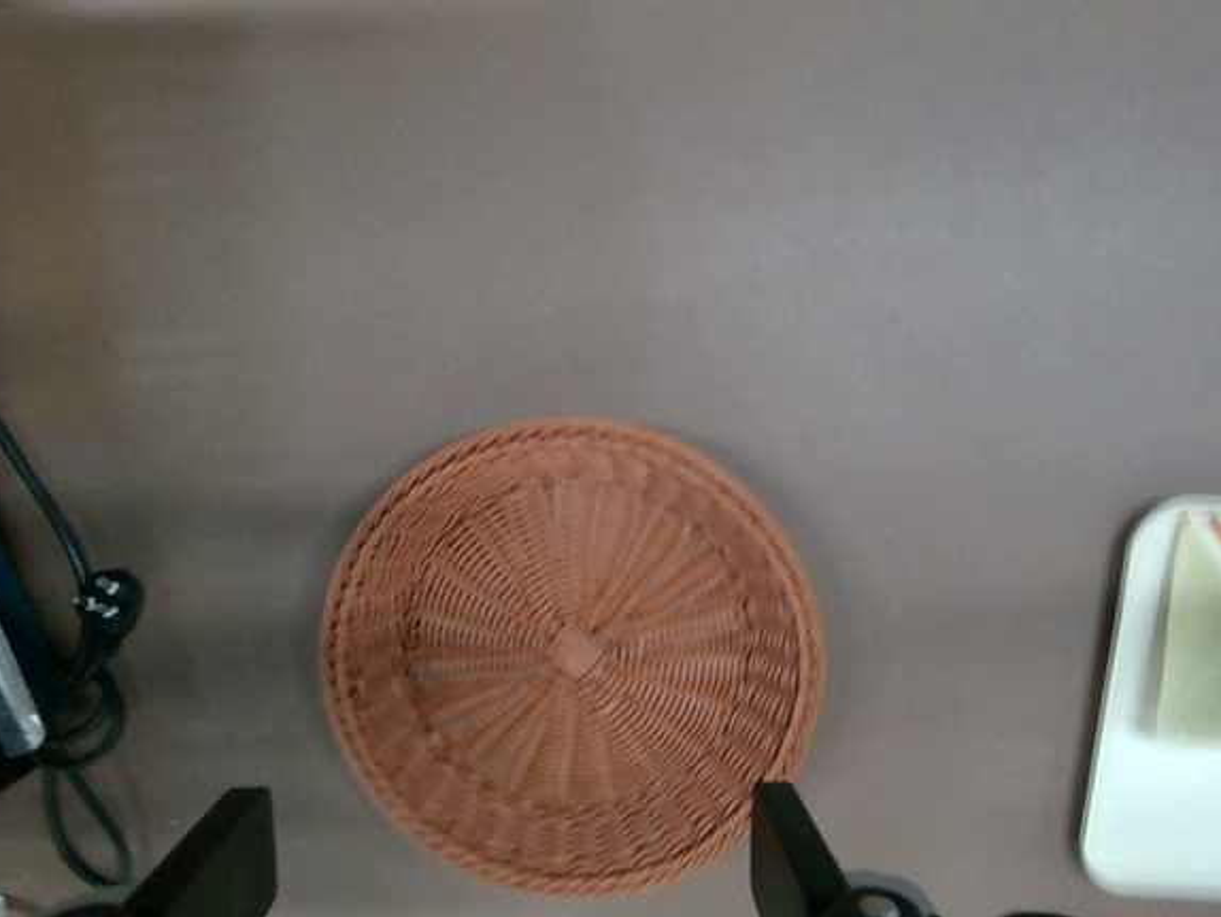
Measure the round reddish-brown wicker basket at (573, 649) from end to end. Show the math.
Physical span ≈ 29.1 cm
Edge pixels: (322, 657), (822, 657)
Span in the image = 822 - 322 = 500 px
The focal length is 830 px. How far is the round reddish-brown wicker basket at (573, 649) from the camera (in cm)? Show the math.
Depth = focal length × physical span / span in the image = 830 × 29.1 / 500 = 48.3 cm
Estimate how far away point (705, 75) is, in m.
0.472
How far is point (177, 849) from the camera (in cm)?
12.2
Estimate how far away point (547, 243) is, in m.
0.490
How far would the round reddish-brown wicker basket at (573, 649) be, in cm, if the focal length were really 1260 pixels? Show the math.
Depth = focal length × physical span / span in the image = 1260 × 29.1 / 500 = 73.3 cm
